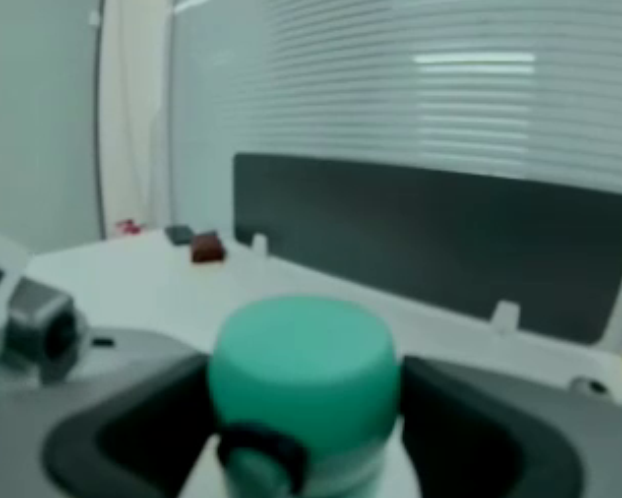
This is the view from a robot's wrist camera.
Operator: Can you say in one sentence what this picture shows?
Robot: A gripper with dark fingers is holding a bottle-like object with a green top above a white desk.
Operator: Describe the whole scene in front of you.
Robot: My gripper's dark fingers are on either side of a green-topped container with a dark loop on its front. Behind it is a white desk with a dark divider panel along the back and a couple of small block-like objects towards the far left corner. Beyond the desk are glass panels with horizontal blinds.
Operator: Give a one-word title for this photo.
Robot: Grasp
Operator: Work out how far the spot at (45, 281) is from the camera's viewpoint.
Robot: ~53.5cm
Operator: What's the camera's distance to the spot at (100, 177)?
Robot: ~156.8cm
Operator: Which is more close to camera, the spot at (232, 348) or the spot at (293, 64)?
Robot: the spot at (232, 348)
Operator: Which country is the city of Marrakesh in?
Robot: Morocco
